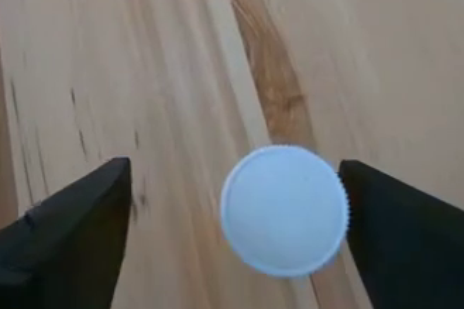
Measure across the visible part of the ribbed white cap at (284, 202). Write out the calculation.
Actual size ≈ 2.6 cm
Endpoints: (284, 146), (284, 275)
Apparent size = 275 - 146 = 129 px
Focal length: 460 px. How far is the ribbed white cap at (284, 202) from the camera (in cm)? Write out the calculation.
Depth = focal length * actual size / apparent size = 460 * 2.6 / 129 = 9.3 cm
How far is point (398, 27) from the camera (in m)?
0.18
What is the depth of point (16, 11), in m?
0.18
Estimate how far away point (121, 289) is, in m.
0.15
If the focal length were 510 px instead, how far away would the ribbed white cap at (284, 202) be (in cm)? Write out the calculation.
Depth = focal length * actual size / apparent size = 510 * 2.6 / 129 = 10.3 cm
